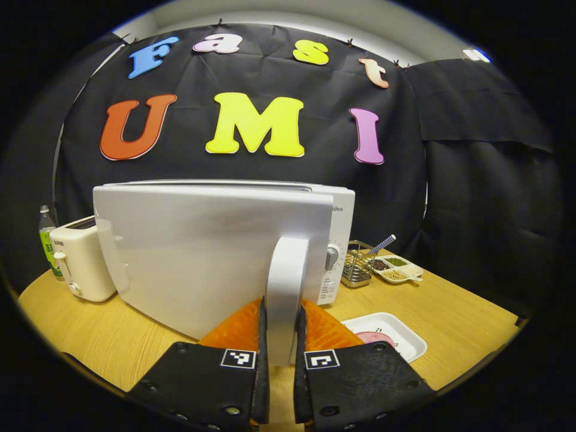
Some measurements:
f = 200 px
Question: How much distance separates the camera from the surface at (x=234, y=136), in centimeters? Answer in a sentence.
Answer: The surface at (x=234, y=136) lies at roughly 57.6 cm from the camera.

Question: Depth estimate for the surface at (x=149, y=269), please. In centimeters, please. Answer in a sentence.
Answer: From where the picture was taken, the surface at (x=149, y=269) is about 13.0 cm away.

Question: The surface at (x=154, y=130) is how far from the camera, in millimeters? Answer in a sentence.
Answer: From the viewpoint of this photo, the surface at (x=154, y=130) is 475 mm away.

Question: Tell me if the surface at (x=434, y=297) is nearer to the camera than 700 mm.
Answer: Yes.

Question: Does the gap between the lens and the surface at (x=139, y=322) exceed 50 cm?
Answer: No.

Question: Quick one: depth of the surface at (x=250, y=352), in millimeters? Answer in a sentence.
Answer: Relative to the camera, the surface at (x=250, y=352) sits at a depth of 60 mm.

